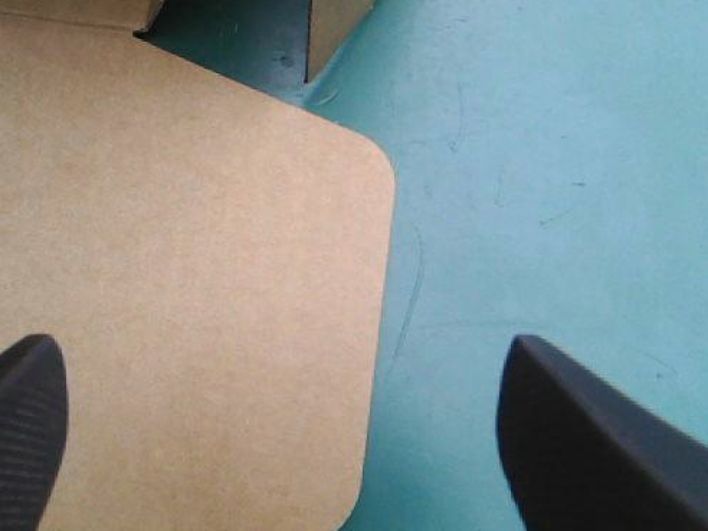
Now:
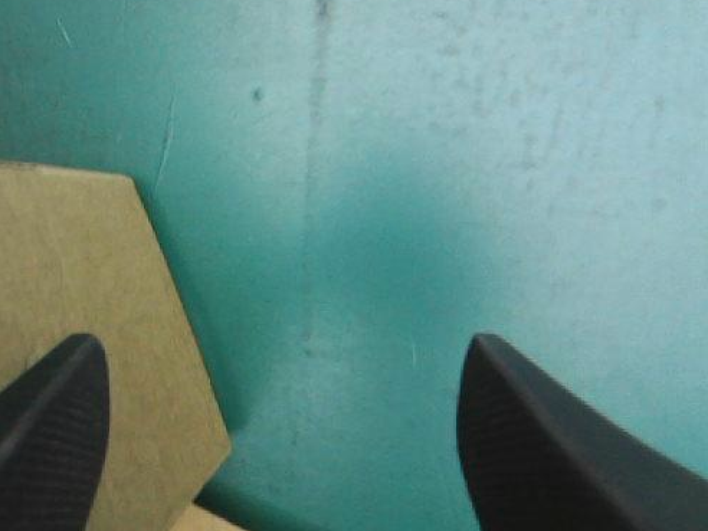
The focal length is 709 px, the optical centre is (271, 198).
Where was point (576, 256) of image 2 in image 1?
out of view
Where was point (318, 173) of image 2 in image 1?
out of view
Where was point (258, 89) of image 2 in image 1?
out of view
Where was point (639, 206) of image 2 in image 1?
out of view
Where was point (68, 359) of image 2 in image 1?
on the gripper
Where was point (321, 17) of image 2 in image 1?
out of view
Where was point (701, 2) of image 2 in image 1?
out of view
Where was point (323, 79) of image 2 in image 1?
out of view
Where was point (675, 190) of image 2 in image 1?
out of view
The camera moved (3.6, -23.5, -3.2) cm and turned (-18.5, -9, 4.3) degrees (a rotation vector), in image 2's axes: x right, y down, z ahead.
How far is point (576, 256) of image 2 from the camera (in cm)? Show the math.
In image 1: out of view, so can't triangulate
Estimated depth ≈ 23.4 cm
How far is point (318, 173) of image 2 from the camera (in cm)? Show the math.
In image 1: out of view, so can't triangulate
Estimated depth ≈ 24.8 cm
